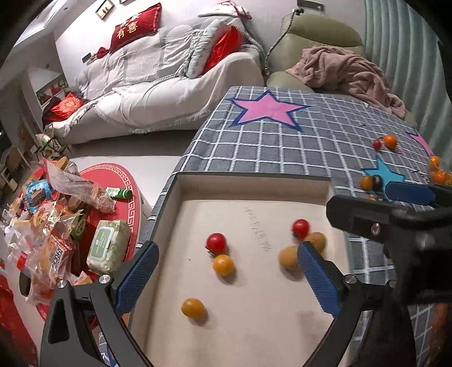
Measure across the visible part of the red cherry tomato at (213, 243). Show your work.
Physical span: about 2.0 cm
Endpoints: (206, 243), (226, 243)
Span in pixels = 226 - 206 = 20 px
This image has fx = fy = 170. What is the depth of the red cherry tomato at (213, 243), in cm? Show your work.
Depth = focal length * physical span / span in pixels = 170 * 2.0 / 20 = 17.0 cm
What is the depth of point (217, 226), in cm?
20.6
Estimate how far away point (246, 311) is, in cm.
14.2
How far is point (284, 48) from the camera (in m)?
0.91
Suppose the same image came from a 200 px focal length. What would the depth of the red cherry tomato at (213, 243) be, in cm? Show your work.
Depth = focal length * physical span / span in pixels = 200 * 2.0 / 20 = 20.0 cm
